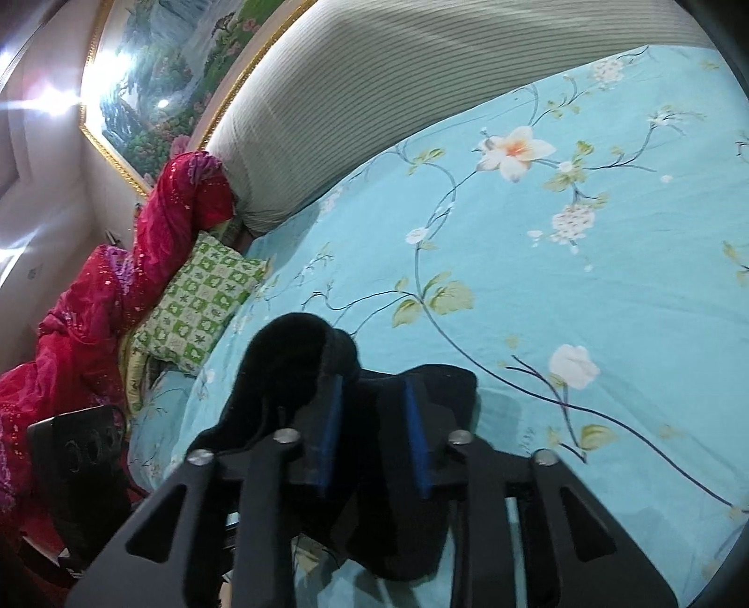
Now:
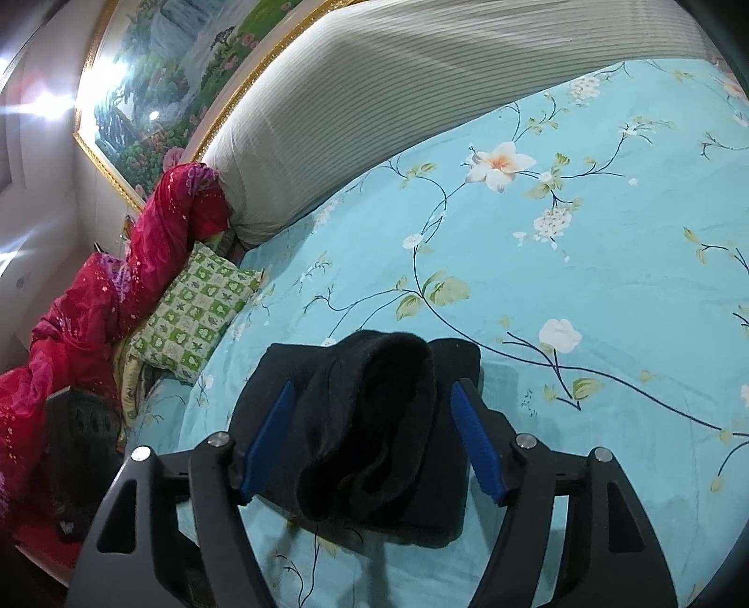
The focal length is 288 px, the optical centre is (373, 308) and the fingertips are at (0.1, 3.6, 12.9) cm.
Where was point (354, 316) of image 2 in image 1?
[350, 318]
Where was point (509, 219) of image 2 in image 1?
[523, 214]
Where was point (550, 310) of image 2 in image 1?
[565, 332]
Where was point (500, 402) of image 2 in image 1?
[496, 440]
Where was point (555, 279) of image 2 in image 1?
[574, 293]
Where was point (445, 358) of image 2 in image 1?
[434, 387]
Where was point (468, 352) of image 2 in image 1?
[461, 380]
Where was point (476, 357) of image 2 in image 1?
[472, 384]
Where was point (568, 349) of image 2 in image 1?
[580, 385]
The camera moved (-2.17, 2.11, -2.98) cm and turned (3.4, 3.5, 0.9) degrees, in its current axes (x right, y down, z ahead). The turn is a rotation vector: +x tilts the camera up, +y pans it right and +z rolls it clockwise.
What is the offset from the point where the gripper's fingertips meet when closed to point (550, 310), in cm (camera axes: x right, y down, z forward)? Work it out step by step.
In image 1: (565, 332)
Lens distortion: too large to triangulate
Estimated depth ≈ 18.6 cm
Right of the camera ≈ 13.3 cm
Down from the camera ≈ 0.1 cm
Offset = (right, down, depth) - fingertips = (13.3, 0.1, 18.6) - (0.1, 3.6, 12.9) = (13.2, -3.5, 5.7) cm
If I closed now, would that point be between the fingertips? no
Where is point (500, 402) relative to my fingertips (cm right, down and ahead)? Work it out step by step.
In image 1: (496, 440)
Lens distortion: too large to triangulate
Estimated depth ≈ 17.5 cm
Right of the camera ≈ 8.7 cm
Down from the camera ≈ 6.4 cm
Offset = (right, down, depth) - fingertips = (8.7, 6.4, 17.5) - (0.1, 3.6, 12.9) = (8.6, 2.8, 4.6) cm
If I closed now, would that point be between the fingertips? no
